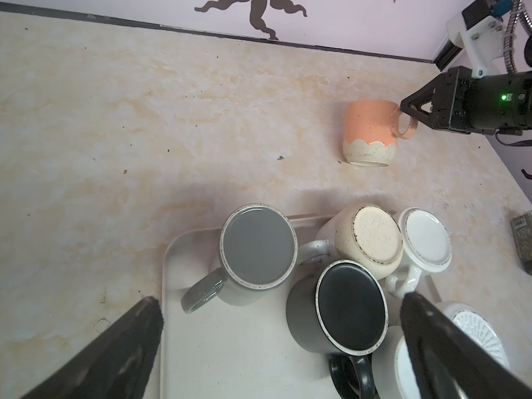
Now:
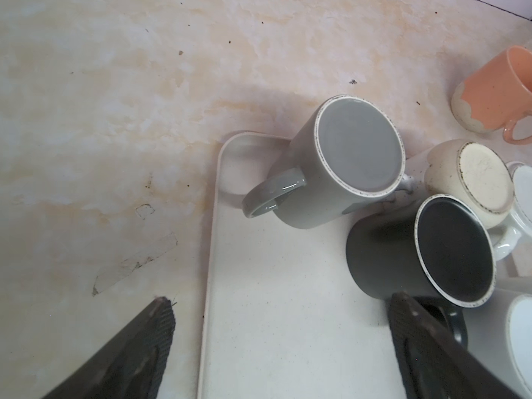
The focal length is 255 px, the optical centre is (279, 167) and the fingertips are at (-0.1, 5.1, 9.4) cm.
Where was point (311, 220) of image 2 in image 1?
[249, 298]
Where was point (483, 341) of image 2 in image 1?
[384, 378]
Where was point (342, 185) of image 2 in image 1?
[246, 285]
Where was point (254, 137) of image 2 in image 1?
[194, 233]
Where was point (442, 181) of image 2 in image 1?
[344, 244]
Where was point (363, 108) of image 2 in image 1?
[260, 214]
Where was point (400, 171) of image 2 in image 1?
[293, 258]
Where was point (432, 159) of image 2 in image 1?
[336, 226]
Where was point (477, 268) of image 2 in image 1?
[372, 318]
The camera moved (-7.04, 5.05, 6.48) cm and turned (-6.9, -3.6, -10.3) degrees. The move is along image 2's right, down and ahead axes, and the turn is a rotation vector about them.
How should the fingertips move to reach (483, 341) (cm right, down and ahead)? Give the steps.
In image 1: (384, 378)
Lens distortion: small
Corrected for the turn = (384, 378) rotated by (6.9, 3.6, 10.3) degrees = (358, 350)
Shift in x = 358 − 483 = -125 px
Pixels from centre = 358 − 279 = 79 px
Depth = (focal length × move right − pixels from centre × move ahead) / shift = (255 × (-7.04) − 79 × 6.48) / (-125) = (-1795.2 − 511.92) / (-125) = -2307.12 / (-125) = 18.5 cm
Right of the camera ≈ 14.8 cm
Down from the camera ≈ 11.9 cm
Offset = (right, down, depth) − fingertips = (14.8, 11.9, 18.5) − (-0.1, 5.1, 9.4) = (14.9, 6.8, 9.1) cm
Between the fingers? no
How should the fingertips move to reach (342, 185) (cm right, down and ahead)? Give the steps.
In image 1: (246, 285)
Lens distortion: small
Corrected for the turn = (246, 285) rotated by (6.9, 3.6, 10.3) degrees = (246, 243)
Shift in x = 246 − 342 = -96 px
Pixels from centre = 246 − 279 = -33 px
Depth = (focal length × move right − pixels from centre × move ahead) / shift = (255 × (-7.04) − (-33) × 6.48) / (-96) = (-1795.2 − (-213.84)) / (-96) = -1581.36 / (-96) = 16.5 cm
Right of the camera = (x − centre x) × depth / focal length = (342 − 279) × 16.5 / 255 = 4.1 cm
Down from the camera = (y − centre y) × depth / focal length = (185 − 167) × 16.5 / 255 = 1.2 cm
Offset = (right, down, depth) − fingertips = (4.1, 1.2, 16.5) − (-0.1, 5.1, 9.4) = (4.2, -3.9, 7.1) cm
Between the fingers? no
